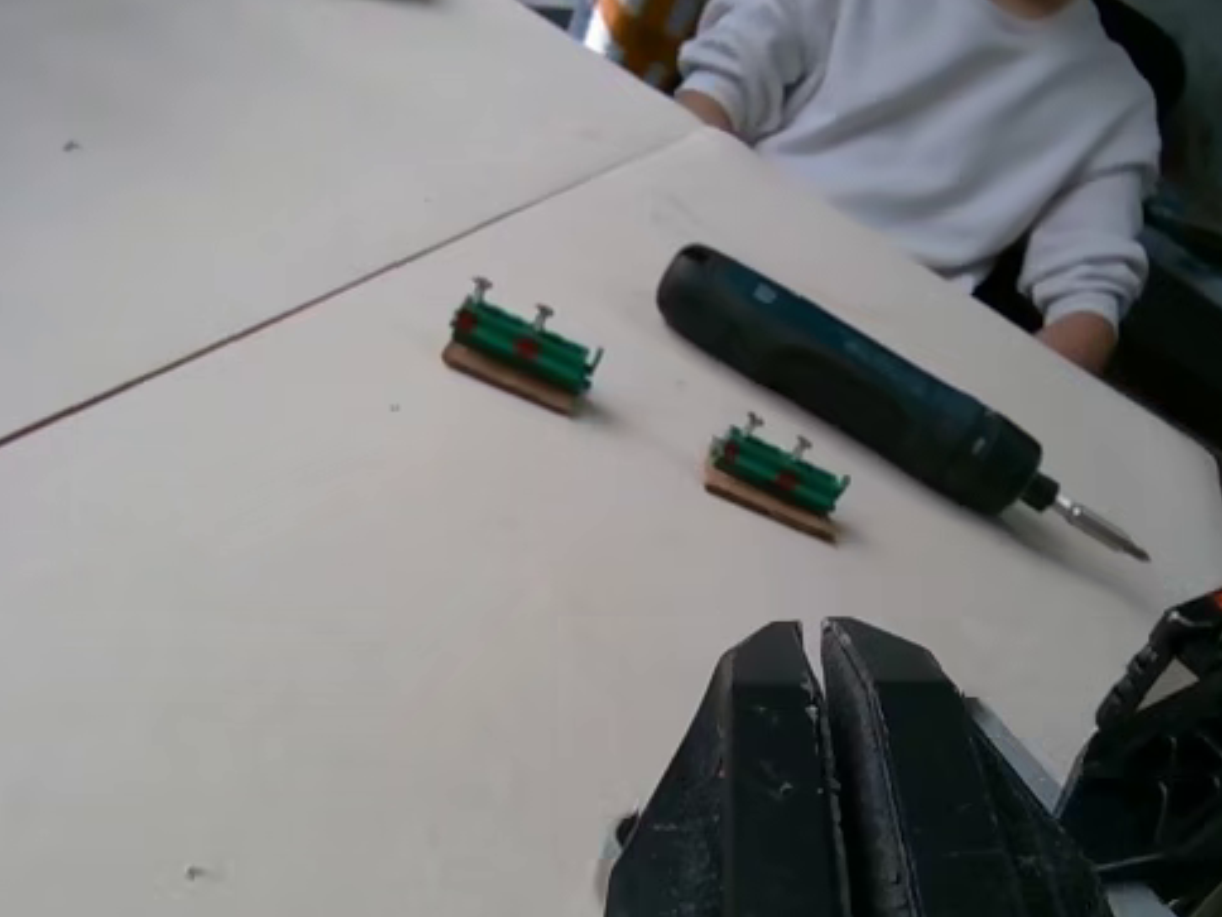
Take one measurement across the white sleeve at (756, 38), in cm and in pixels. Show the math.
True size ≈ 11.3 cm
Endpoints: (704, 11), (809, 67)
Apparent size = √((809 − 704)² + (67 − 11)²) = 119 px
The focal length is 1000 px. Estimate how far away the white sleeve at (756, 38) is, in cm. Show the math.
Distance from the camera = focal length × true size ÷ apparent size = 1000 × 11.3 ÷ 119 = 95.0 cm
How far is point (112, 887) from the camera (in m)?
0.17
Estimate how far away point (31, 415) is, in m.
0.23
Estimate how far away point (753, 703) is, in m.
0.08
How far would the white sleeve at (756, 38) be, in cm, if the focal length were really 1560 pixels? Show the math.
Distance from the camera = focal length × true size ÷ apparent size = 1560 × 11.3 ÷ 119 = 148.1 cm
